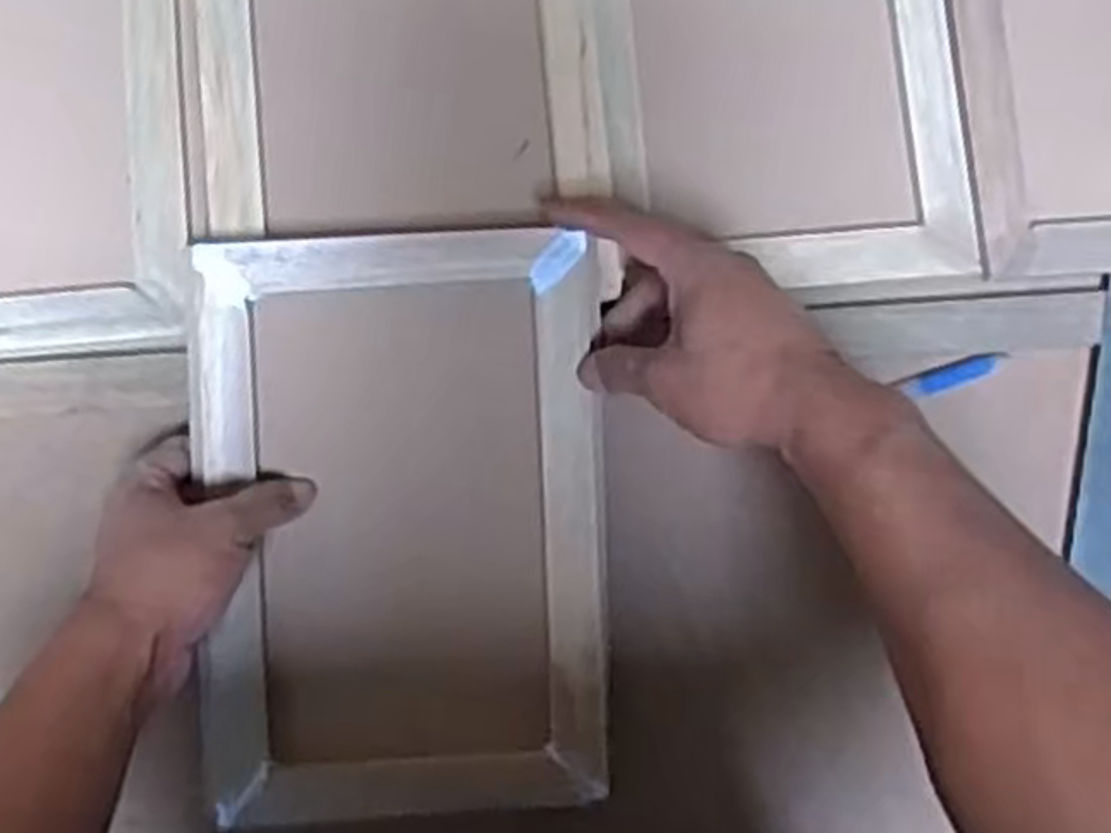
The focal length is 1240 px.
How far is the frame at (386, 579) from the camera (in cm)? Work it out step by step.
Edge pixels: (397, 232), (397, 817)
Real span ≈ 29.3 cm
Span in the image = 817 - 232 = 585 px
Distance from the camera = focal length × real span / span in the image = 1240 × 29.3 / 585 = 62.1 cm
